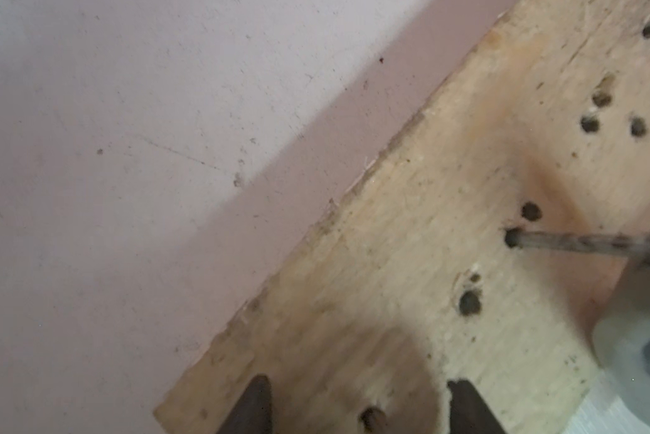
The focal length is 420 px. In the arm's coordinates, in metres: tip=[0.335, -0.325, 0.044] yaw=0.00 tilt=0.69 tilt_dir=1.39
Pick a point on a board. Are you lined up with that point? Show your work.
Board: pixel (502, 159)
Spot straight below the gripper: (356, 401)
Offset right in the image: about 0.039 m
Offset up in the image: about 0.053 m
Image right, in the arm's axes = (cos(yaw), sin(yaw)) = (cos(0.00), sin(0.00)) = (1.000, 0.000)
Image up, in the arm's axes = (-sin(yaw), cos(yaw)) = (0.000, 1.000)
Move = offset right * image right + offset up * image up = 0.039 * (1.000, 0.000) + 0.053 * (0.000, 1.000) = (0.039, 0.053) m
Target = tip + move = (0.335, -0.325) + (0.039, 0.053) = (0.374, -0.272) m
Distance to move = sqrt(0.039^2 + 0.053^2) = 0.066 m
Lined up (within 0.02 m)? 0.066 >= 0.02, so no
